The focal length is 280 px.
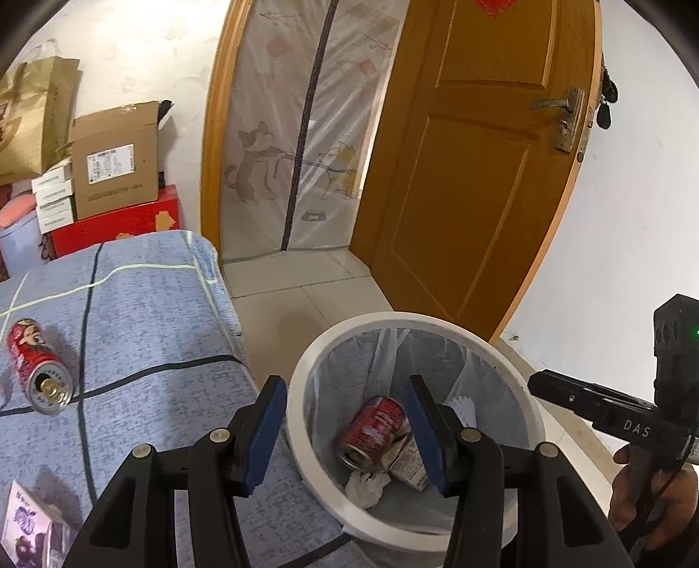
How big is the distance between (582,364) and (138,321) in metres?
1.245

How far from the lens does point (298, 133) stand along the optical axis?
1101 millimetres

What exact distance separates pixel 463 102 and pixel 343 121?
0.615 meters

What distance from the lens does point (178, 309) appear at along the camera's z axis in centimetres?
23.6

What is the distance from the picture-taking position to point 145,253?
30.0 cm

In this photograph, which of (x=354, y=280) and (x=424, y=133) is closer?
(x=424, y=133)

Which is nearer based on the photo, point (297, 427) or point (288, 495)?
point (288, 495)

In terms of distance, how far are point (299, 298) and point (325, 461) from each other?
93.4 centimetres

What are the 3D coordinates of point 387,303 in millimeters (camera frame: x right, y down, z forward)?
(174, 85, 1254)

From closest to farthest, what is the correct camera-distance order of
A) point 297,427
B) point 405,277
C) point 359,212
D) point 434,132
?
point 297,427 → point 434,132 → point 405,277 → point 359,212

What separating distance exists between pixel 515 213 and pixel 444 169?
14.03 inches

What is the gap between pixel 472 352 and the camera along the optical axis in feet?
0.952

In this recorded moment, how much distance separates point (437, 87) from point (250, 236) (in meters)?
1.074

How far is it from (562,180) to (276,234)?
1227 mm

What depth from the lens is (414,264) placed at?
1.062 m

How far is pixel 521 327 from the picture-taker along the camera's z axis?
98.1 cm

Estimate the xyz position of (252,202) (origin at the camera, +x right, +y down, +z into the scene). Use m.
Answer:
(-0.438, -0.380, 1.181)

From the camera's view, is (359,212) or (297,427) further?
(359,212)

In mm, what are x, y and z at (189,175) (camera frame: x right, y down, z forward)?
(-495, -352, 722)

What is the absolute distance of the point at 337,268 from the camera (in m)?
1.424

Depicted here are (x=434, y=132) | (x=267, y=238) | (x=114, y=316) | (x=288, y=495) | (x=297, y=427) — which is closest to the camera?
(x=288, y=495)

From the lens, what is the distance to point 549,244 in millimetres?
533

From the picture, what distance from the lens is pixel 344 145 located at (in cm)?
124.6
